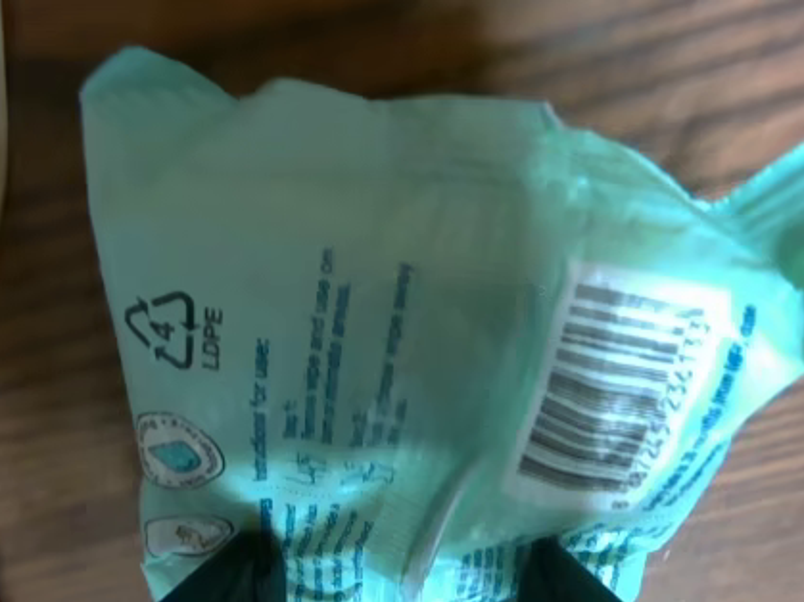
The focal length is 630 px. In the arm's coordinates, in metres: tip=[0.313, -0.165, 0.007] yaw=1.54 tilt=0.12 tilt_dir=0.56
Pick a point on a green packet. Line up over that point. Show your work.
Green packet: pixel (463, 336)
Spot straight below the gripper: (388, 567)
Gap right in the picture ~ 0.009 m
Gap up in the picture ~ 0.043 m
Picture right, in the arm's axes = (cos(yaw), sin(yaw)) = (cos(1.54), sin(1.54)) = (0.031, 1.000)
Picture up, in the arm's axes = (-sin(yaw), cos(yaw)) = (-1.000, 0.031)
Move = gap right * picture right + gap up * picture up = 0.009 * (0.031, 1.000) + 0.043 * (-1.000, 0.031) = (-0.043, 0.010) m
Target = tip + move = (0.313, -0.165) + (-0.043, 0.010) = (0.270, -0.155) m
Length of the move = sqrt((-0.043)**2 + 0.010**2) = 0.044 m
Lined up before the move (within 0.02 m)? 0.044 >= 0.02, so no
